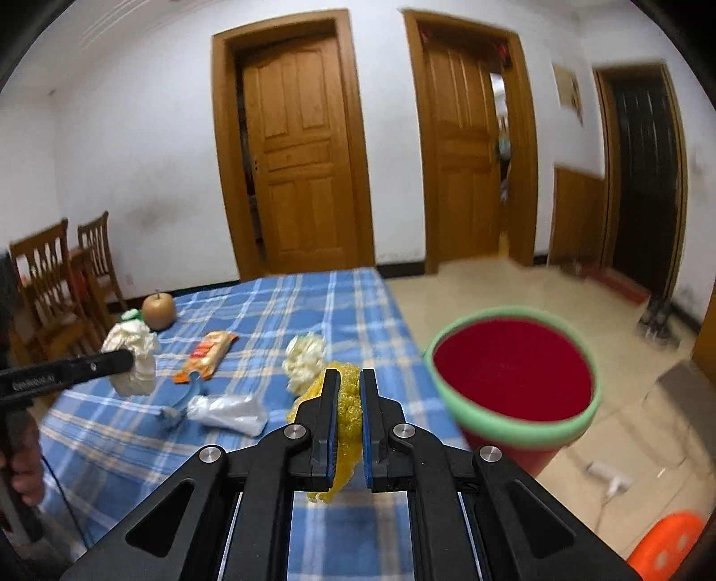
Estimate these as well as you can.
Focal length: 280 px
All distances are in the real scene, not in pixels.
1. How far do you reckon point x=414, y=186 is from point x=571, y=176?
approx. 1.42 meters
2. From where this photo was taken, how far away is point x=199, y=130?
approx. 1.37 meters
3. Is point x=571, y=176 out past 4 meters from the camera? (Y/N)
N
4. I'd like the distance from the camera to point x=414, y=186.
approx. 1.65 meters
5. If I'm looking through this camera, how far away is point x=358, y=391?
approx. 0.12 meters
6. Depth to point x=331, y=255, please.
approx. 2.09 meters
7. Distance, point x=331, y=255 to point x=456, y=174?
approx. 1.18 meters
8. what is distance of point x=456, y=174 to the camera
approx. 1.87 meters
